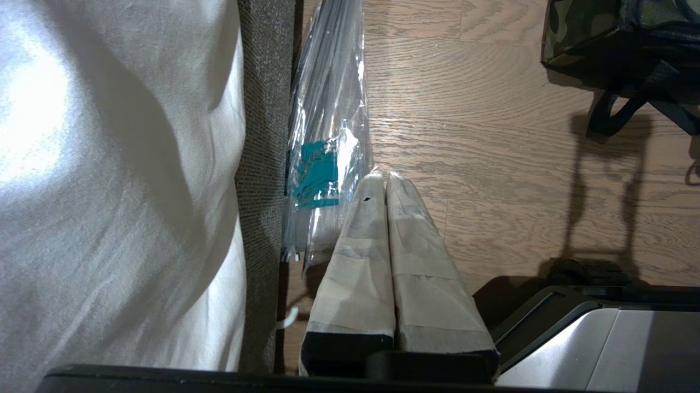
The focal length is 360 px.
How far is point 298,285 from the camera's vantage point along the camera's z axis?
0.59 m

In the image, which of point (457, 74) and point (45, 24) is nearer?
point (45, 24)

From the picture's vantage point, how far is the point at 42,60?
4.22 inches

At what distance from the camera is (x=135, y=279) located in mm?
156

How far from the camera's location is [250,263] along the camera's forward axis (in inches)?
13.52

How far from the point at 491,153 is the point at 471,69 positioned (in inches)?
5.65

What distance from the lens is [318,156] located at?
508 millimetres

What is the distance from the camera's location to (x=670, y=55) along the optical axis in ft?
1.44

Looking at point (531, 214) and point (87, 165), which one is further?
point (531, 214)

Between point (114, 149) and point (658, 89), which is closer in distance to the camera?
point (114, 149)

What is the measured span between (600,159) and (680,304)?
1.007ft

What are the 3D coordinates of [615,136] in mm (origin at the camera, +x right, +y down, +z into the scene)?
(437, -108, 580)

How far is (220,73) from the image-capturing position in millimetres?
233

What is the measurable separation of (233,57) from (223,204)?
0.345 feet

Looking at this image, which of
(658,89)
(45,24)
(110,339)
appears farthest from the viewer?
(658,89)

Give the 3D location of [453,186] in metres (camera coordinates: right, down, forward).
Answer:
(0.171, -0.025, 0.592)

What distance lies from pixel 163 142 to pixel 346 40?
446 millimetres

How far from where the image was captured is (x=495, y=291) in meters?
0.60

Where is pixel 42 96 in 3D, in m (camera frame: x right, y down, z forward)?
(-0.094, -0.032, 0.108)

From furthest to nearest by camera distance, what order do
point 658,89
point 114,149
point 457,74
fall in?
point 457,74
point 658,89
point 114,149

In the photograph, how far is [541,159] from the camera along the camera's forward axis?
585 millimetres

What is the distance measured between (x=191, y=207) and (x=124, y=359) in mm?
82

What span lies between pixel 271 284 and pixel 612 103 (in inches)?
23.50
